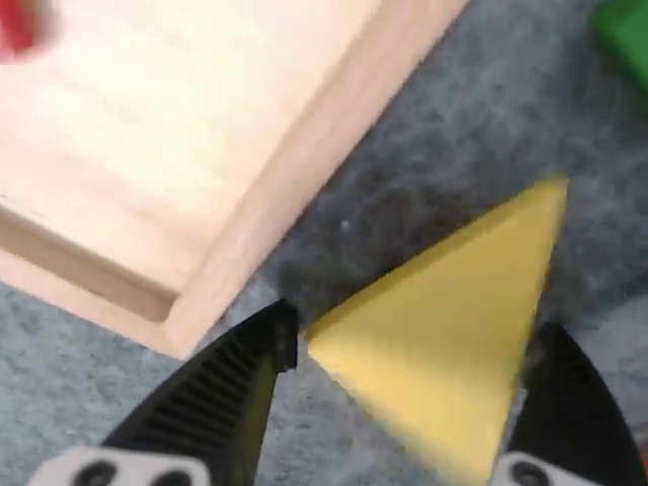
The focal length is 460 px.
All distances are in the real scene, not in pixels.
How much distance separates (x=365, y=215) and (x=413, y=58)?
0.04 meters

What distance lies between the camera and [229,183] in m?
0.10

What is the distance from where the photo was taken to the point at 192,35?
3.22 inches

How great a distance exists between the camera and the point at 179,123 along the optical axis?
91 mm

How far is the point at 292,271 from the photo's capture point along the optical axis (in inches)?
4.44

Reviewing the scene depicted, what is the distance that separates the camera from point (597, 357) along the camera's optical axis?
0.12 m

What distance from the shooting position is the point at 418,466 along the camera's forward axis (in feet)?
0.49

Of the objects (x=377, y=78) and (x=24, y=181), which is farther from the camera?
(x=24, y=181)

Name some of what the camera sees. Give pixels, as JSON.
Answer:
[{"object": "yellow triangle", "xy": [444, 335]}]

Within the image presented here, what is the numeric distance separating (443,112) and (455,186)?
0.02 metres

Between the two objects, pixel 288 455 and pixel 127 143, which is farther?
pixel 288 455

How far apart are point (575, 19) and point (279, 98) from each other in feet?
0.17

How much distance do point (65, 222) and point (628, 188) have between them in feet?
0.40

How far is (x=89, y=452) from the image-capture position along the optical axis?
7.3cm

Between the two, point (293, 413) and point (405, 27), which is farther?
point (293, 413)

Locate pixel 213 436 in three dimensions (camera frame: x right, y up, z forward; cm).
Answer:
(-1.9, -3.6, 8.2)

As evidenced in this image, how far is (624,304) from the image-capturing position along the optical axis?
0.362 ft

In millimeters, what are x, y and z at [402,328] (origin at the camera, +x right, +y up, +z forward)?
(19, -20, 103)
